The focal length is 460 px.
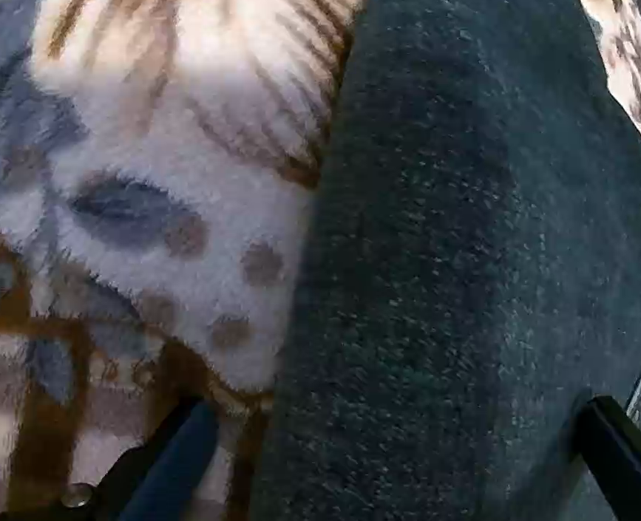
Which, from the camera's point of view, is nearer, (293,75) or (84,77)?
(84,77)

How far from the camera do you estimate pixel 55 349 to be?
7.9 cm

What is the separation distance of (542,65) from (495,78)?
3.0cm

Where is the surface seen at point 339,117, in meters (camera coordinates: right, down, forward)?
(0.004, -0.031, 0.097)

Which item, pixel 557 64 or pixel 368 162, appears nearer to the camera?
pixel 368 162

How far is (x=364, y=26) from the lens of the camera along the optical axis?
97mm

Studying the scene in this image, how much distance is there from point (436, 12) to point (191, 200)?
2.73 inches

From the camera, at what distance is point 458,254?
86 mm

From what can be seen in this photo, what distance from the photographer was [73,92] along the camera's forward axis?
76 millimetres

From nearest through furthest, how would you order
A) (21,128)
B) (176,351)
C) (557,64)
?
(21,128) → (176,351) → (557,64)

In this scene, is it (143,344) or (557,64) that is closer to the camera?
(143,344)

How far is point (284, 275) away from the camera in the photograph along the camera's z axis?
10.2cm

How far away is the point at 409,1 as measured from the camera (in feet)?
0.306

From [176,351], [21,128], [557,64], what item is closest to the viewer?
[21,128]

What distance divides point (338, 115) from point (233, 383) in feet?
0.209

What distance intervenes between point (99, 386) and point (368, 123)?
0.255ft

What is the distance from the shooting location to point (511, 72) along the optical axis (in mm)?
101

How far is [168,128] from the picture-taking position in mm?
86

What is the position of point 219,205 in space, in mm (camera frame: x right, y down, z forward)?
(-21, -11, 93)

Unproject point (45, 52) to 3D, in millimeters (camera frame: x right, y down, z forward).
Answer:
(-56, -40, 71)

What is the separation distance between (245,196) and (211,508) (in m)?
0.073

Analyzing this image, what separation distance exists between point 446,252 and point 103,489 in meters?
0.080

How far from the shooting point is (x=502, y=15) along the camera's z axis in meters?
0.103
